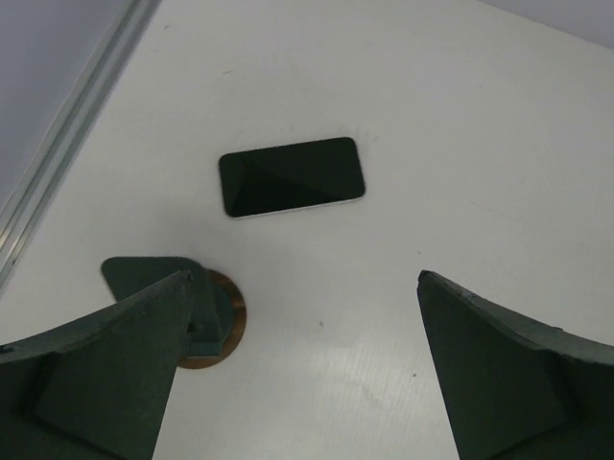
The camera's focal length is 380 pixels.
How wide is the phone from the gripper's point of view? Use cm. Answer in JSON.
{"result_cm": 6.8}
how far away is the phone from the camera in this shot
Use cm. Answer in JSON.
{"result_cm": 38.6}
How far does the phone extend at its longest? Use cm. Answer in JSON.
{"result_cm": 14.4}
